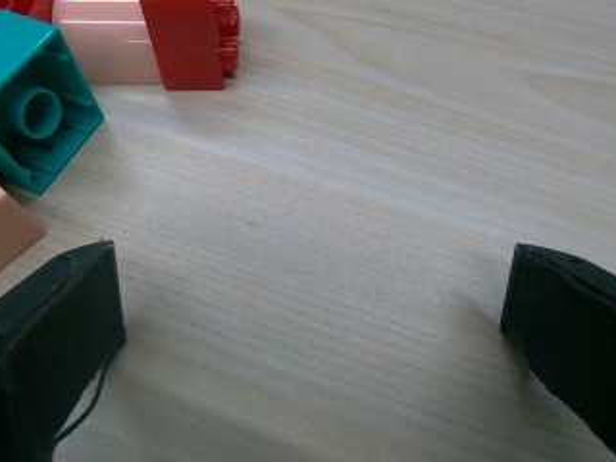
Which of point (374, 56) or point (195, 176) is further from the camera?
point (374, 56)

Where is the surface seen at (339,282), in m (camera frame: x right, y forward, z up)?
(0.008, 0.106, -0.013)

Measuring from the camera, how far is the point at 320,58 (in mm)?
143

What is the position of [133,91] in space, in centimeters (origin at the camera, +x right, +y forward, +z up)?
(-5.7, 13.1, 4.5)

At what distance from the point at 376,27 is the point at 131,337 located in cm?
13.1

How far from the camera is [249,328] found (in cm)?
9.9

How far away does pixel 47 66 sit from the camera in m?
0.103

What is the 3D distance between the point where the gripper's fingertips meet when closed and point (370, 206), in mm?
22

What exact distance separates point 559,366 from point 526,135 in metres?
0.080

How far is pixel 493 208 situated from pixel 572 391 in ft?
0.184

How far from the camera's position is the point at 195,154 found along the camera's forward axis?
12.1 centimetres

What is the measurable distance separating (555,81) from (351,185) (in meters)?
0.082

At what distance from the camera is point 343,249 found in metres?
0.110

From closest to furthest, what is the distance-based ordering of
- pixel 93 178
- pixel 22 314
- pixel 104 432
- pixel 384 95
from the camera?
pixel 22 314 < pixel 104 432 < pixel 93 178 < pixel 384 95

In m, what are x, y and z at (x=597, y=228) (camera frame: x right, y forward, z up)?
(0.078, 0.119, 0.001)

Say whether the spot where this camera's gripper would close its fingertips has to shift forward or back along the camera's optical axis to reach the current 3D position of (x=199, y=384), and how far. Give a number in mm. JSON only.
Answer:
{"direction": "back", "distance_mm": 21}

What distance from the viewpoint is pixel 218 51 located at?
12.0 cm

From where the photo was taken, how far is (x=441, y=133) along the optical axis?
0.131 meters

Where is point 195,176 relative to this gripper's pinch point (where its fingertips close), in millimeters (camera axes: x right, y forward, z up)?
(-32, 5, 22)

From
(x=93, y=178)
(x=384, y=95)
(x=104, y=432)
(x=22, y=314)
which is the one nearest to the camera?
(x=22, y=314)

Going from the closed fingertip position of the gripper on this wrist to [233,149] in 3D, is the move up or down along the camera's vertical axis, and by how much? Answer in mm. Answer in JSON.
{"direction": "up", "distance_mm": 31}

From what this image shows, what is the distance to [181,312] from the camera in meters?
0.099

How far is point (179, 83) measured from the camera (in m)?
0.130

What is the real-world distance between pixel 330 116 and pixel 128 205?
0.217ft

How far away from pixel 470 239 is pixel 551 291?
3.9cm

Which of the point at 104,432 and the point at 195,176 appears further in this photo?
the point at 195,176
